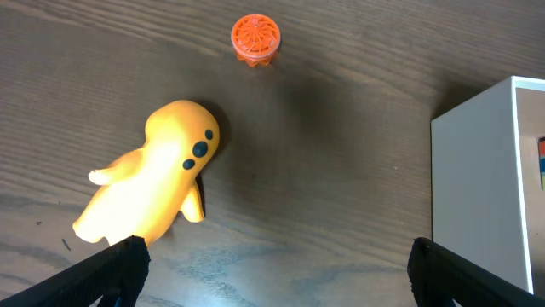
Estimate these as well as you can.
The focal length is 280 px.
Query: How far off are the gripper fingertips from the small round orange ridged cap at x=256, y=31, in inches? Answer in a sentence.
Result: Distance from the claw tips to the small round orange ridged cap at x=256, y=31 is estimated at 9.9 in.
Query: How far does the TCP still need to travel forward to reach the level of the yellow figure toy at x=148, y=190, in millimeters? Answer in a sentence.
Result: For the fingertips to be even with the yellow figure toy at x=148, y=190, the arm must advance 107 mm.
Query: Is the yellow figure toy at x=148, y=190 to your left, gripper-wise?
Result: Yep.
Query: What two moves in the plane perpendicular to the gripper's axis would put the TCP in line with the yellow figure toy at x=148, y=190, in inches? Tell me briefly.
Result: You'd move 3.8 in to the left and 1.8 in down.
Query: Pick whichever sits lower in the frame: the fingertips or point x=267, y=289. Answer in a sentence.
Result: In the frame, point x=267, y=289 appears lower than the fingertips.
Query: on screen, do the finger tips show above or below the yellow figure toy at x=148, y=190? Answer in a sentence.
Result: In the photo, the finger tips are below the yellow figure toy at x=148, y=190.
